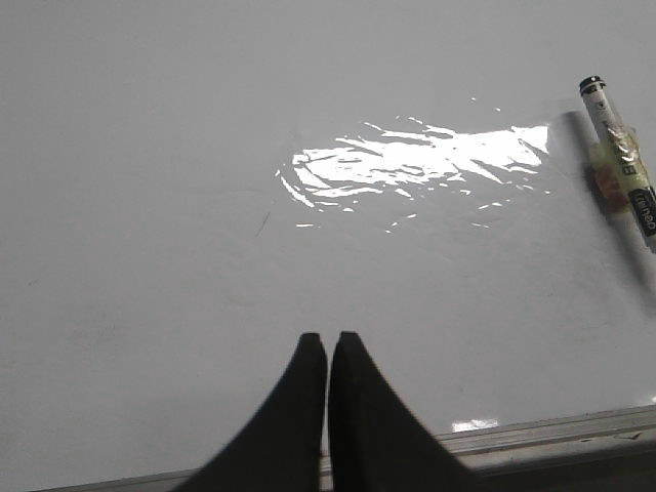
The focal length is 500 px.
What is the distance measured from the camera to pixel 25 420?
248mm

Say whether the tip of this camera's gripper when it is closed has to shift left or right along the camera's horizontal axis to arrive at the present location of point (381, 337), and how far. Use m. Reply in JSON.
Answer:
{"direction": "right", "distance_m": 0.029}

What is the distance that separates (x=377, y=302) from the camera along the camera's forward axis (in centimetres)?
28.3

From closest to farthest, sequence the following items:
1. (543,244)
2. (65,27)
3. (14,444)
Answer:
(14,444) < (543,244) < (65,27)

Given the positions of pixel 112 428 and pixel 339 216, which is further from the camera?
pixel 339 216

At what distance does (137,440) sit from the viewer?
24.9 cm

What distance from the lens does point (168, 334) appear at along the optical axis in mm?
268

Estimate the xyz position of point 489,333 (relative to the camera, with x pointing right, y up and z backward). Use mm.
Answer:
(89, -60, -281)

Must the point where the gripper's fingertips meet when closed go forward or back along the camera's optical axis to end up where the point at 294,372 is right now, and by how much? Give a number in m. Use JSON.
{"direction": "back", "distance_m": 0.024}

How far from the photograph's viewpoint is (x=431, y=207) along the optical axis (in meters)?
0.307

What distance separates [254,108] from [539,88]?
0.192 meters

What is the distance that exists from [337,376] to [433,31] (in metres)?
0.320

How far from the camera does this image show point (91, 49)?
33.4cm

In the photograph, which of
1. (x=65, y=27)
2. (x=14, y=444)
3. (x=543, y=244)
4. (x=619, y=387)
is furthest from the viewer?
(x=65, y=27)

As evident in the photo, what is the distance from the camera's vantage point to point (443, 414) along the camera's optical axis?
0.264 m

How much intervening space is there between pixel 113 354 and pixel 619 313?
0.911 feet

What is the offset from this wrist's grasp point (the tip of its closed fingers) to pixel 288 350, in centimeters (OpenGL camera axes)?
(-2.1, -3.3, -15.3)

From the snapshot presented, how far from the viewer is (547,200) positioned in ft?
1.029

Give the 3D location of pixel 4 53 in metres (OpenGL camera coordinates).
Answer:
(-0.209, 0.111, -0.328)

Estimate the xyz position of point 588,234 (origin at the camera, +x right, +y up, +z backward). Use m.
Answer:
(0.157, -0.005, -0.307)

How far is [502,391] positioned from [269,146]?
0.194 m

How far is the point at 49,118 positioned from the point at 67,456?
19.4 cm

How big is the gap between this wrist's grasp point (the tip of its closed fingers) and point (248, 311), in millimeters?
166

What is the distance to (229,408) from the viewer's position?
257mm

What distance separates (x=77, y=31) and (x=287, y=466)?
355 millimetres

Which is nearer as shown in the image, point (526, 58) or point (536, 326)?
point (536, 326)

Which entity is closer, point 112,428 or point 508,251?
point 112,428
